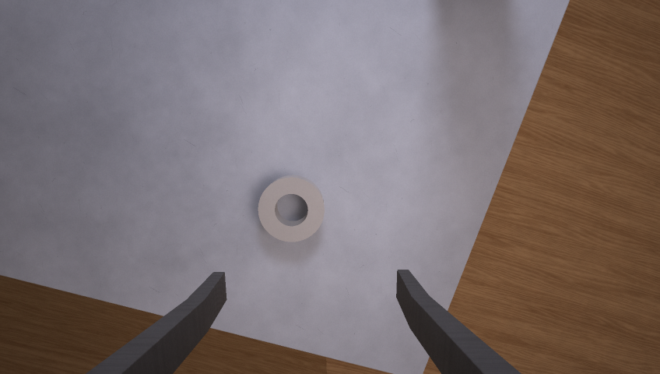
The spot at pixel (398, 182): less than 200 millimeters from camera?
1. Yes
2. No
2

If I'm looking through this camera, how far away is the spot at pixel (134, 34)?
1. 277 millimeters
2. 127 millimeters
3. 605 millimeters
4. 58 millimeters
1

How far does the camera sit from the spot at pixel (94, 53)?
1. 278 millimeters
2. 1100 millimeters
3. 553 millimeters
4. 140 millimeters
1

